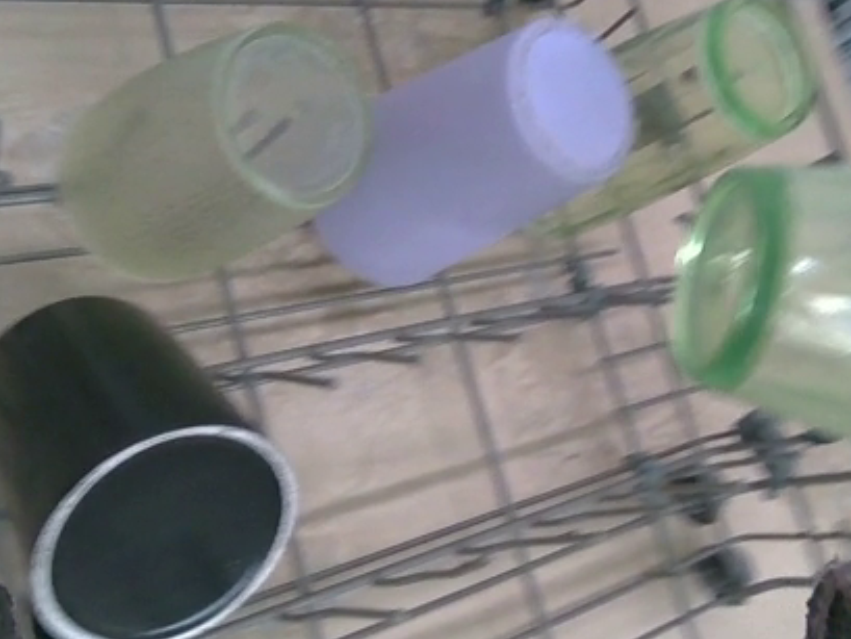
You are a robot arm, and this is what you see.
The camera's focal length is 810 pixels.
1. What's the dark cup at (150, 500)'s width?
~7.5 centimeters.
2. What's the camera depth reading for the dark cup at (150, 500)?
~23.2 centimeters.
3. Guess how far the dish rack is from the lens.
~43.5 centimeters.
